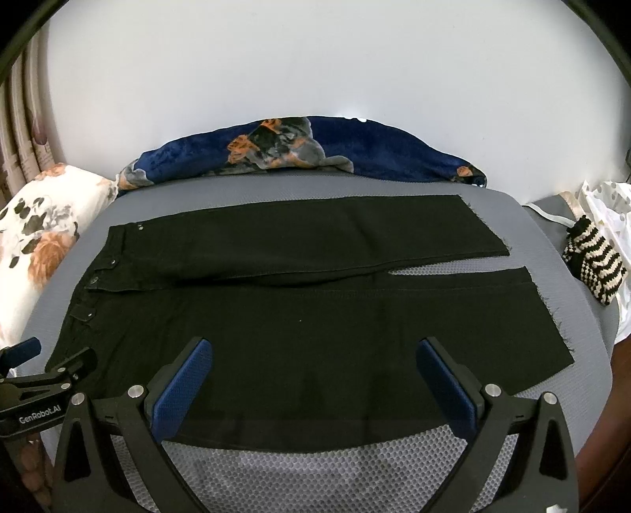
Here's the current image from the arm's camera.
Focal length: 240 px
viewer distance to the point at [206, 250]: 32.5 centimetres
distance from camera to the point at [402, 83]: 42.8 centimetres
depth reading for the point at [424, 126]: 49.5 centimetres
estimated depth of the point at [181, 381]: 7.7 centimetres
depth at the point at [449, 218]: 40.0 centimetres
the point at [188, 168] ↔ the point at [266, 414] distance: 56.3 centimetres
